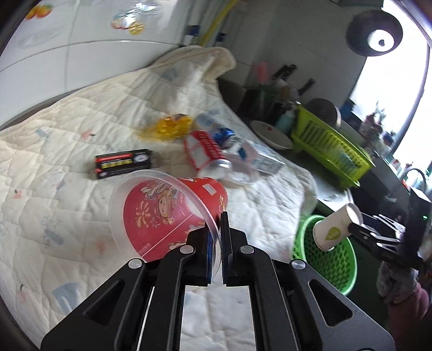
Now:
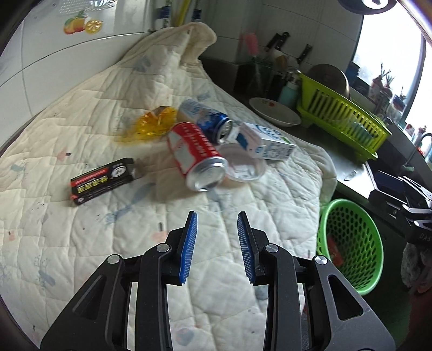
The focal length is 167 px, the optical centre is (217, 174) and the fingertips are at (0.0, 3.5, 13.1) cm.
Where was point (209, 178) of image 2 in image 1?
[215, 175]
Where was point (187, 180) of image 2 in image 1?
[198, 173]
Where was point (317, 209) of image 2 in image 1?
[297, 216]
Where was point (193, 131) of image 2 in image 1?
[207, 138]
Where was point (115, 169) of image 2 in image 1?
[139, 155]
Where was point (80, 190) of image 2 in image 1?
[105, 166]
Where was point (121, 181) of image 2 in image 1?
[142, 167]
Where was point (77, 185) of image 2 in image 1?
[102, 161]
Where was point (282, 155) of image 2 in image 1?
[272, 170]
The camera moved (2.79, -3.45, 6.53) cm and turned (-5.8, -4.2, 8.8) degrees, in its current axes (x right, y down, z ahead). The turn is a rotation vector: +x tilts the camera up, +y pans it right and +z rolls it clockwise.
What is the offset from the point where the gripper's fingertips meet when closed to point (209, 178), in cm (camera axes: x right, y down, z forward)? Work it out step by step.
Same point in image 1: (215, 175)
Lens distortion: small
With the camera's turn undone = (215, 175) rotated by (5.8, 4.2, -8.8) degrees = (226, 157)
Shift in y = 157 − 178 = -21 px
Pixels from centre = 157 − 174 = -17 px
Depth = (focal length × move down − pixels from centre × move ahead) / shift = (167 × (-3.45) − (-17) × 6.53) / (-21) = (-576.15 − (-111.01)) / (-21) = -465.14 / (-21) = 22.1 cm
Right of the camera = (x − centre x) × depth / focal length = (209 − 217) × 22.1 / 167 = -1.1 cm
Down from the camera = (y − centre y) × depth / focal length = (178 − 174) × 22.1 / 167 = 0.5 cm
Offset = (right, down, depth) − fingertips = (-1.1, 0.5, 22.1) − (0.0, 3.5, 13.1) = (-1.1, -3.0, 9.0) cm
Would the fingertips close on that exact spot? no
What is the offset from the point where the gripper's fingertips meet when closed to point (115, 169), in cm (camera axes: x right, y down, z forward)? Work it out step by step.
Same point in image 1: (139, 155)
Lens distortion: too large to triangulate
Depth by eye ≈ 22.7 cm
Right of the camera ≈ -15.9 cm
Down from the camera ≈ -0.9 cm
Offset = (right, down, depth) − fingertips = (-15.9, -0.9, 22.7) − (0.0, 3.5, 13.1) = (-15.9, -4.4, 9.6) cm
Would the fingertips close on that exact spot? no
